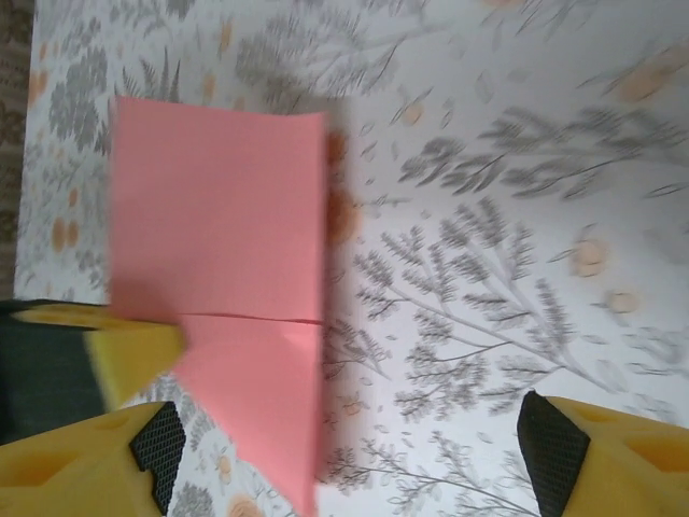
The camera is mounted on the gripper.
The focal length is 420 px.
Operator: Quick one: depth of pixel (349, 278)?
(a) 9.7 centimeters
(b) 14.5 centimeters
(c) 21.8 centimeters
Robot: (c)
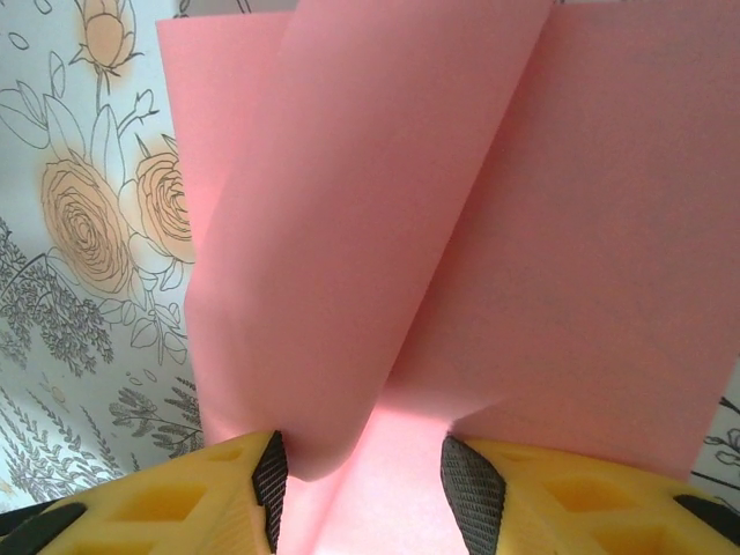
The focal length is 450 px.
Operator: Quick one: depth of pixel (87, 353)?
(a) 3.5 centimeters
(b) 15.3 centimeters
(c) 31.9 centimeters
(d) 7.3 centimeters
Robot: (b)
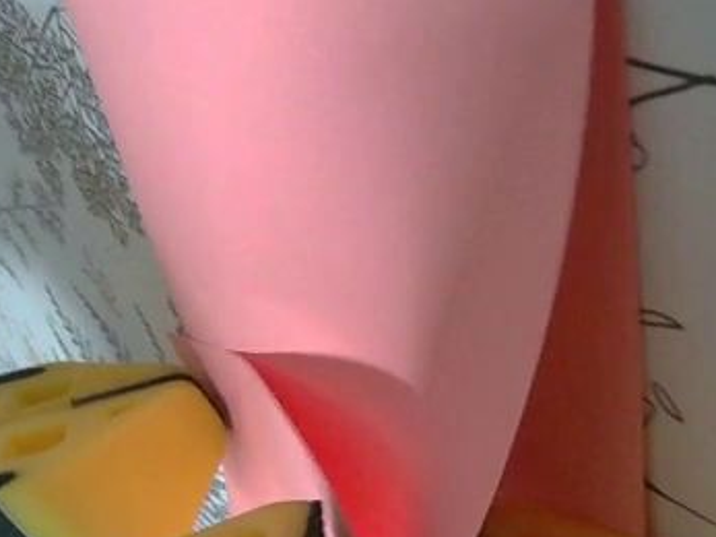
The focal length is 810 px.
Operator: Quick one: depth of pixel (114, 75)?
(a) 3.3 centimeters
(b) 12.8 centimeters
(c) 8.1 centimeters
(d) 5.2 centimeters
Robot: (b)
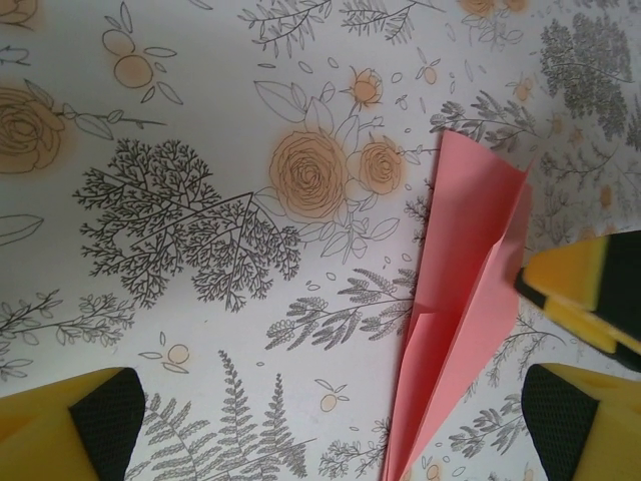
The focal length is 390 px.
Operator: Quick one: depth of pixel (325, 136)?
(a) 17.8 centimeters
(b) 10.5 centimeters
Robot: (a)
